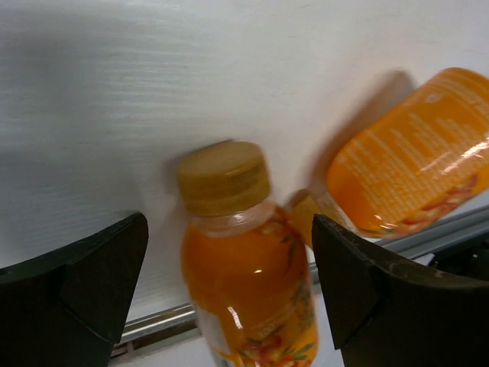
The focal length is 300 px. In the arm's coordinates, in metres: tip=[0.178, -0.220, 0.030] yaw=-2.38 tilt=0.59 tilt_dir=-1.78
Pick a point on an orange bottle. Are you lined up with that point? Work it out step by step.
Orange bottle: pixel (245, 259)
Spot straight below the gripper: (228, 220)
Offset right in the picture ~ -0.007 m (measured in the arm's xy plane; from this camera angle, the point appears right of the landing spot)
Offset up in the picture ~ 0.004 m
Picture right, in the arm's axes = (cos(yaw), sin(yaw)) = (cos(-2.38), sin(-2.38)) = (-0.724, -0.690)
Picture up, in the arm's axes = (-sin(yaw), cos(yaw)) = (0.690, -0.724)
Move = offset right * picture right + offset up * picture up = -0.007 * (-0.724, -0.690) + 0.004 * (0.690, -0.724) = (0.008, 0.002) m
New position = tip + move = (0.178, -0.220) + (0.008, 0.002) = (0.186, -0.218) m
Length of the move = sqrt(0.008**2 + 0.002**2) = 0.008 m
Lined up (within 0.02 m)? 0.008 < 0.02, so yes
